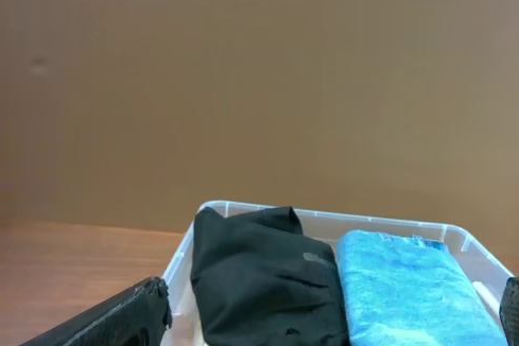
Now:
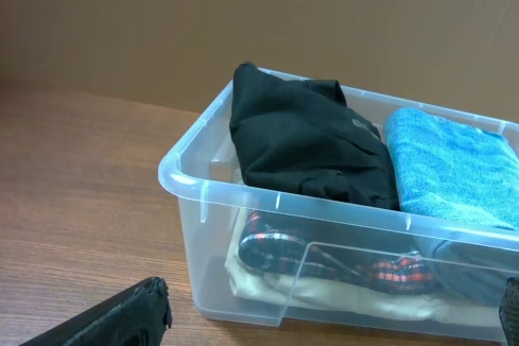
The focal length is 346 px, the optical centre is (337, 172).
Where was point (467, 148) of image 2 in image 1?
[410, 264]
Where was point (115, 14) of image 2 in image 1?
[83, 150]
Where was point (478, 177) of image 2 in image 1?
[420, 296]
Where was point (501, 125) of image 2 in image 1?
[443, 228]
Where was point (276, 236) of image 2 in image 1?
out of view
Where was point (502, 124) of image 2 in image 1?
[444, 227]
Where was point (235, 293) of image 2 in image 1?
out of view
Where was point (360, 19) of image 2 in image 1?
[311, 139]
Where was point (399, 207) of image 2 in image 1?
[349, 342]
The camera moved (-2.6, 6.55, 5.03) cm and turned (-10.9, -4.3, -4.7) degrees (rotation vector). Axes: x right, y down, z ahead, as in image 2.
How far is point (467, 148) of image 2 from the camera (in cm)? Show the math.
Same point in image 1: (410, 264)
Lens distortion: small
Without the rotation = (410, 264) rotated by (10.9, 4.3, 4.7) degrees = (430, 204)
Parallax in y = 204 - 148 = 56 px
Pixels from centre = 204 - 172 = 32 px
Depth = (focal length · move down - pixels from centre · move ahead) / parallax = (346 · 6.55 - 32 · 5.03) / 56 = (2266.3 - 160.96) / 56 = 2105.34 / 56 = 37.6 cm
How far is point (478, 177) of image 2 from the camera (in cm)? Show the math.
Same point in image 1: (420, 296)
Lens distortion: small
Without the rotation = (420, 296) rotated by (10.9, 4.3, 4.7) degrees = (436, 234)
Parallax in y = 234 - 177 = 57 px
Pixels from centre = 234 - 172 = 62 px
Depth = (focal length · move down - pixels from centre · move ahead) / parallax = (346 · 6.55 - 62 · 5.03) / 57 = (2266.3 - 311.86) / 57 = 1954.44 / 57 = 34.3 cm
